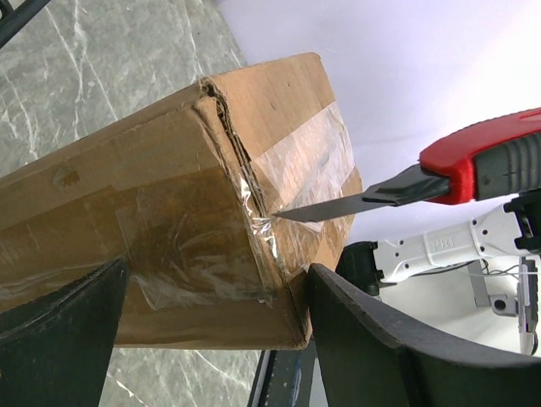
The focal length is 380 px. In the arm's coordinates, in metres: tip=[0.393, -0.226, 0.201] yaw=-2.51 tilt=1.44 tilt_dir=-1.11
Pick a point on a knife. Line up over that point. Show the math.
Knife: at (473, 169)
Where the gripper would land: (214, 270)
Error right in the image ≈ -0.004 m
Error up in the image ≈ 0.008 m
Image right, in the arm's axes = (cos(yaw), sin(yaw)) = (cos(-2.51), sin(-2.51)) = (-0.807, -0.590)
Image up, in the arm's axes = (-sin(yaw), cos(yaw)) = (0.590, -0.807)
Move = error right * image right + error up * image up = -0.004 * (-0.807, -0.590) + 0.008 * (0.590, -0.807) = (0.008, -0.004) m
Target = tip + move = (0.393, -0.226) + (0.008, -0.004) = (0.401, -0.230) m
Distance to move = sqrt(0.008^2 + (-0.004)^2) = 0.009 m
Lined up already (within 0.02 m)? 0.009 < 0.02, so yes
